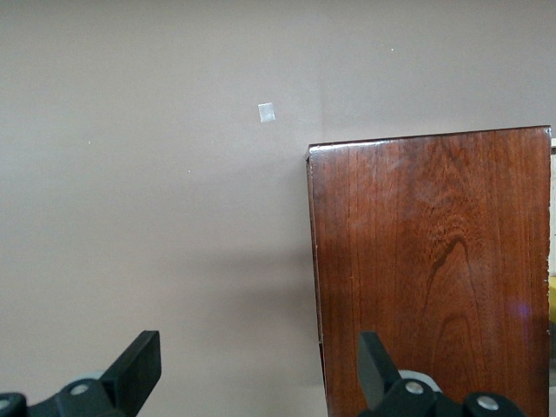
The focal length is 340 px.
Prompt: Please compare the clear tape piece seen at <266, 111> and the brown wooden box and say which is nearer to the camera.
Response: The nearer one is the brown wooden box.

